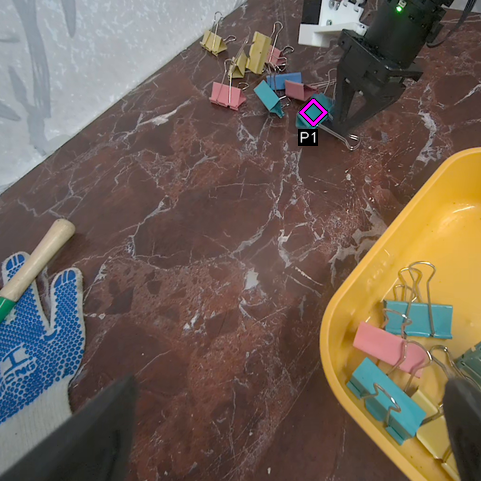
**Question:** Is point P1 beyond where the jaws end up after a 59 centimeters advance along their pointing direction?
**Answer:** No.

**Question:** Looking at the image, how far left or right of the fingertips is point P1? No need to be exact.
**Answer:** 3 centimeters right.

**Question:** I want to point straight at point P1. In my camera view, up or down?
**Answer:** Up.

